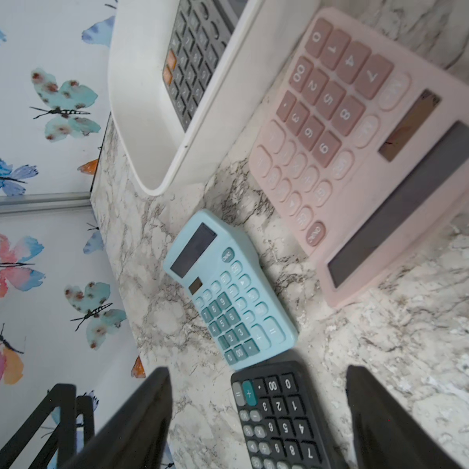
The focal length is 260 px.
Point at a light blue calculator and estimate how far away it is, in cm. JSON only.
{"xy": [212, 256], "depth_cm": 26.5}
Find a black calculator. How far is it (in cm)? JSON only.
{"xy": [286, 431], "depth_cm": 23.9}
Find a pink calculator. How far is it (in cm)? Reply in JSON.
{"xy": [383, 143], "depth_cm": 14.2}
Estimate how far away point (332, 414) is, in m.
0.23
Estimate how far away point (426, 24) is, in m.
0.14
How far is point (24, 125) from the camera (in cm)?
46.9
